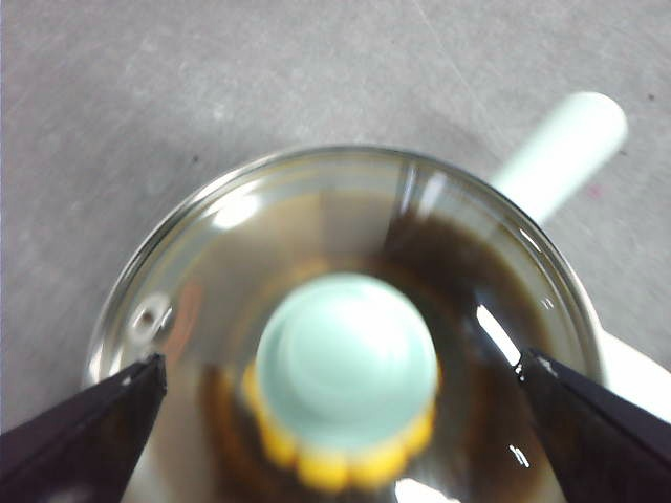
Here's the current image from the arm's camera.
depth of point 351,151
In m, please.
=> 0.173 meters
How far is point 213,279 located from point 652,188, in m?
=> 0.302 meters
which one closer to camera, point 354,24 or point 299,466?
=> Point 299,466
